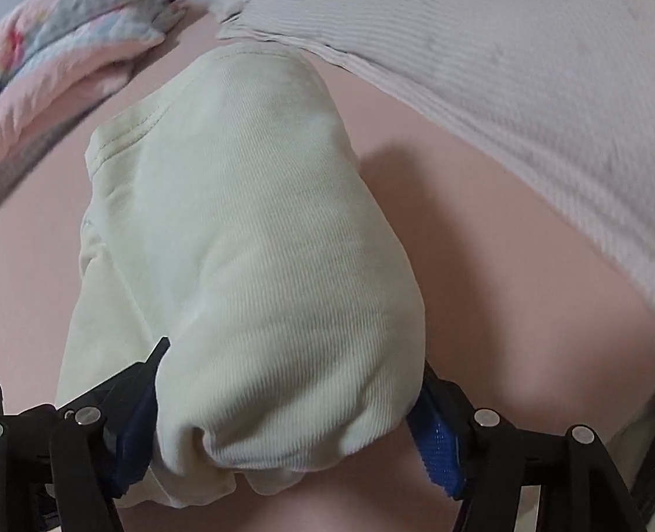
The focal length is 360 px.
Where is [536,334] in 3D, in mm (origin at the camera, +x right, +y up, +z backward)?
(95, -32, -138)

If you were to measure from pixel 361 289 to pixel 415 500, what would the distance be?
0.353 feet

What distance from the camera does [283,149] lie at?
108 millimetres

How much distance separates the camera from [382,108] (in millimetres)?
235

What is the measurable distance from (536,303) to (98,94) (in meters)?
0.793

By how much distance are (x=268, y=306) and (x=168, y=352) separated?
3.6 cm

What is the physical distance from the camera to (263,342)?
0.080 metres

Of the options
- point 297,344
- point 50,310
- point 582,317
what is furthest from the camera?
point 50,310

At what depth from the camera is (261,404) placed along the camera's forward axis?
0.078m

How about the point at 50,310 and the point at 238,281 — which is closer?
the point at 238,281

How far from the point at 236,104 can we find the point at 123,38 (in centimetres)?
63.2

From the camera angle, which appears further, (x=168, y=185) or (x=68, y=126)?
(x=68, y=126)

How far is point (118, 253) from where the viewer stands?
0.125m

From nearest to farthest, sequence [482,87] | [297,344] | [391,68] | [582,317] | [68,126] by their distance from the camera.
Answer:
[297,344] → [582,317] → [482,87] → [391,68] → [68,126]

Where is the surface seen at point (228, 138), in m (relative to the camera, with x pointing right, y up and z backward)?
(-0.034, 0.044, -0.113)

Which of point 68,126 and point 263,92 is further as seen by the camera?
point 68,126

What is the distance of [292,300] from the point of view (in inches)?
3.30

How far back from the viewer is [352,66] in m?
0.272

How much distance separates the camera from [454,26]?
0.195m

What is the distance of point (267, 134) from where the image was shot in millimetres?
111

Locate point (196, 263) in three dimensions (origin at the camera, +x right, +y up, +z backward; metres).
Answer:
(-0.040, 0.000, -0.102)

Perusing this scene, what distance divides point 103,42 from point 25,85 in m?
0.198

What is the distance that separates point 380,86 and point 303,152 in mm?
177
